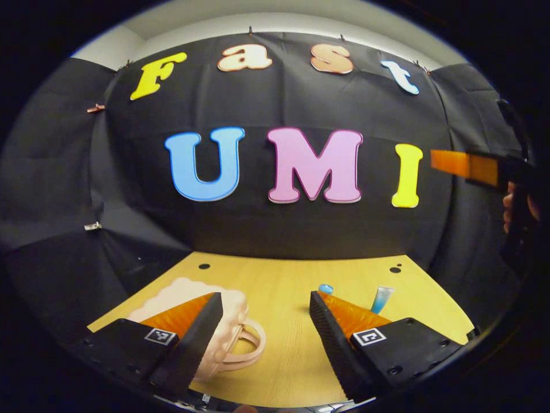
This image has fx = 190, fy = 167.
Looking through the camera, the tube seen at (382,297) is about 37.7 centimeters away.
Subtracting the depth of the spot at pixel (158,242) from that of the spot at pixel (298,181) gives -10.9 centimeters.
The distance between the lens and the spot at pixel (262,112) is 62.2 centimeters.
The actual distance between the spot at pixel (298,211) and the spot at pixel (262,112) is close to 47.3 centimeters.
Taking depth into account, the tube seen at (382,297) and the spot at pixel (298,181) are 53.9 centimeters apart.
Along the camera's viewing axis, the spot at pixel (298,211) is 73.3 centimeters out.
